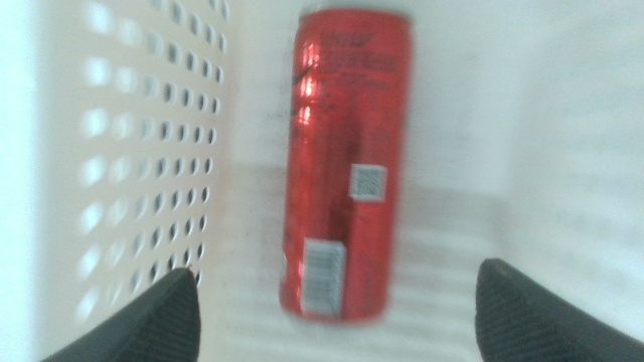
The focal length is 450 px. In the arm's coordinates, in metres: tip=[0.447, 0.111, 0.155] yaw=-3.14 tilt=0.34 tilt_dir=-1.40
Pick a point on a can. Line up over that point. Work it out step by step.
Can: at (346, 151)
Where the gripper would land: (346, 238)
Error right in the image ≈ 0.002 m
Error up in the image ≈ 0.038 m
Image right, in the arm's axes = (cos(yaw), sin(yaw)) = (cos(-3.14), sin(-3.14)) = (-1.000, -0.002)
Image up, in the arm's axes = (-sin(yaw), cos(yaw)) = (0.002, -1.000)
Move = error right × image right + error up × image up = 0.002 × (-1.000, -0.002) + 0.038 × (0.002, -1.000) = (-0.002, -0.038) m
Goal = tip + move = (0.447, 0.111) + (-0.002, -0.038) = (0.445, 0.073) m
Distance to move = √((-0.002)² + (-0.038)²) = 0.038 m
Already lined up (within 0.02 m)? 0.038 ≥ 0.02, so no
